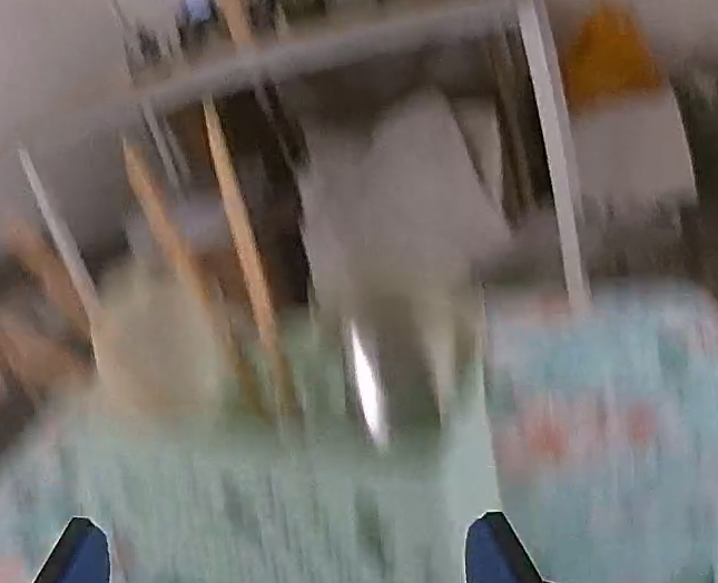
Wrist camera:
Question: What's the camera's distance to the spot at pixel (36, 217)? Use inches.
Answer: Around 82.9 in

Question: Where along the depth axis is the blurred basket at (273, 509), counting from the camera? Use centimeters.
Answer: Around 26.0 cm

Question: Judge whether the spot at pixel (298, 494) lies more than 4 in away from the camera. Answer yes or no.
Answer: Yes

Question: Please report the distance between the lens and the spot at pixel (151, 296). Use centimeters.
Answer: Around 32.2 cm

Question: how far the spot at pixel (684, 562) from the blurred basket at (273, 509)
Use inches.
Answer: Around 7.7 in

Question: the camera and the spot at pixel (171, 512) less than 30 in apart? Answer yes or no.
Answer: Yes

